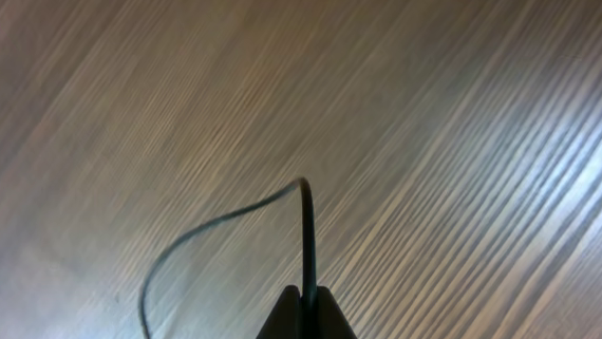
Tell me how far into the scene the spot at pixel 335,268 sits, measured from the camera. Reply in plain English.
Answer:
The camera is separated from the spot at pixel 335,268 by 265 millimetres.
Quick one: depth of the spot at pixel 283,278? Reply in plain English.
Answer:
The scene depth at the spot at pixel 283,278 is 266 millimetres.
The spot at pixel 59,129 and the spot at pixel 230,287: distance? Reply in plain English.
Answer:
Between the spot at pixel 59,129 and the spot at pixel 230,287, the distance is 183 millimetres.
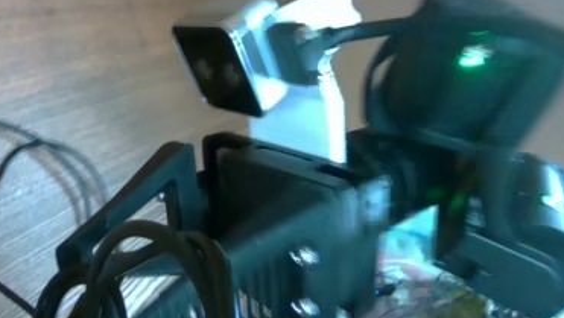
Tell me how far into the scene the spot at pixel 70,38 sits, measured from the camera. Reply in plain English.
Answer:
The camera is separated from the spot at pixel 70,38 by 368 millimetres.
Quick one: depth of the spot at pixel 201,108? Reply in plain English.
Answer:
The scene depth at the spot at pixel 201,108 is 507 millimetres.
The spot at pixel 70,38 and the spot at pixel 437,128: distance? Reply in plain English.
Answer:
Between the spot at pixel 70,38 and the spot at pixel 437,128, the distance is 283 millimetres.
